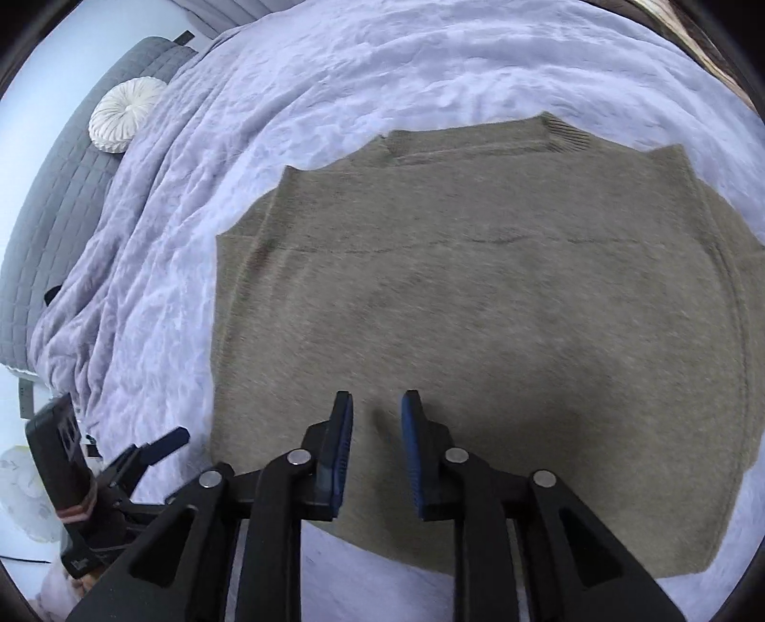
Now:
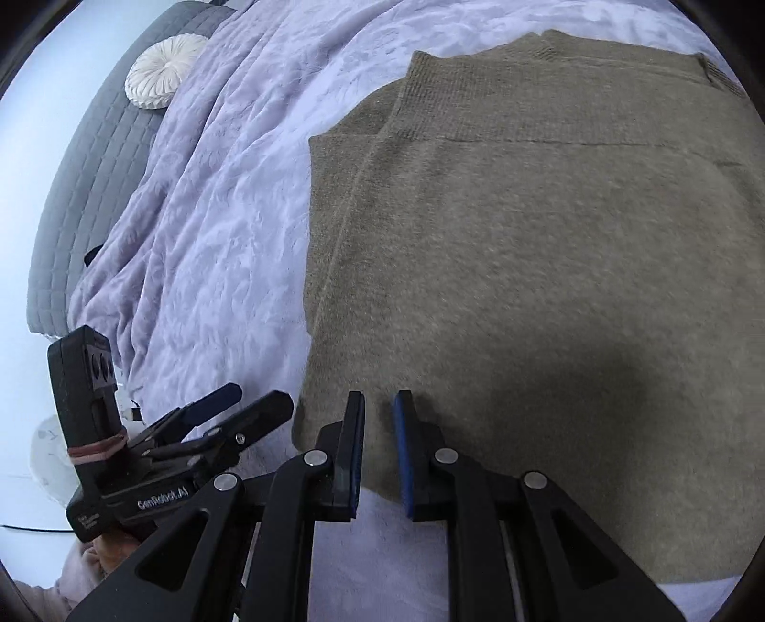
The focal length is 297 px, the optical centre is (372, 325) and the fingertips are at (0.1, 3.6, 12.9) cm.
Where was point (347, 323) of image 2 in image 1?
[232, 380]
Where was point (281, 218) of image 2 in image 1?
[201, 294]
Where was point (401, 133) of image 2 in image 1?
[266, 243]
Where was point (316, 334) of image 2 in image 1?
[215, 386]
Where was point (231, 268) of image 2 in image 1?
[168, 328]
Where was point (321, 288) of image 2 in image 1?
[217, 355]
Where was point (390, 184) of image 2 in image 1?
[258, 283]
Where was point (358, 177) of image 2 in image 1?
[238, 276]
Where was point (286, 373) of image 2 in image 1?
[204, 410]
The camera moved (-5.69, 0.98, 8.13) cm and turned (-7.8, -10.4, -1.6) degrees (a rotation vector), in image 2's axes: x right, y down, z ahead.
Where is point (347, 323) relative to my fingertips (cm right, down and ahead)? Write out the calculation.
Match in image 1: (232, 380)
Lens distortion: too large to triangulate
Estimated depth ≈ 15.6 cm
Right of the camera = (x - centre x) × depth / focal length = (347 - 372) × 15.6 / 297 = -1.3 cm
Down from the camera = (y - centre y) × depth / focal length = (323 - 325) × 15.6 / 297 = -0.1 cm
From the fingertips = (right, down, depth) - fingertips = (-1.3, -0.1, 15.6) - (0.1, 3.6, 12.9) = (-1.4, -3.7, 2.7) cm
Would closing now pinch that exact spot? no
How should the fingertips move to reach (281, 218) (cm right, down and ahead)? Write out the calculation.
Match in image 1: (201, 294)
Lens distortion: too large to triangulate
Estimated depth ≈ 22.0 cm
Right of the camera ≈ -7.3 cm
Down from the camera ≈ -8.6 cm
From the fingertips = (right, down, depth) - fingertips = (-7.3, -8.6, 22.0) - (0.1, 3.6, 12.9) = (-7.4, -12.2, 9.1) cm
Would closing now pinch that exact spot? no
